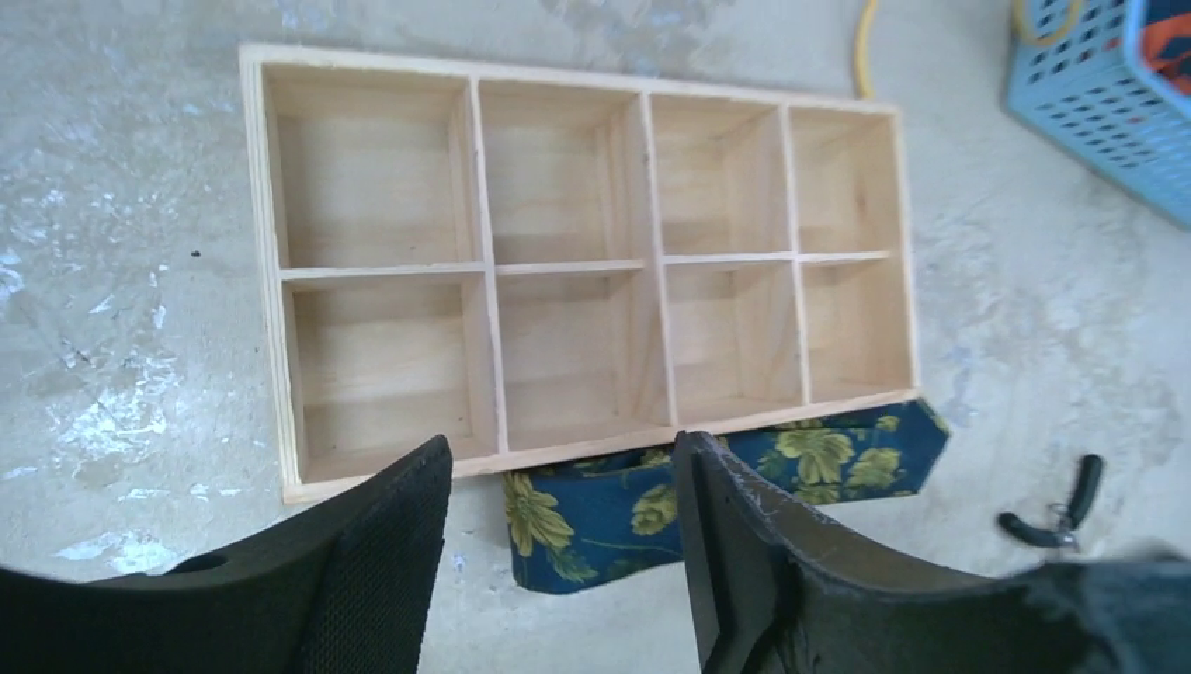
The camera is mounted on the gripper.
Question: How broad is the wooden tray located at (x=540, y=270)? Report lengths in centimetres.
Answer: Close to 16 cm.

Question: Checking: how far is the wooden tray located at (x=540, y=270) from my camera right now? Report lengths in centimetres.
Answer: 26 cm from the camera.

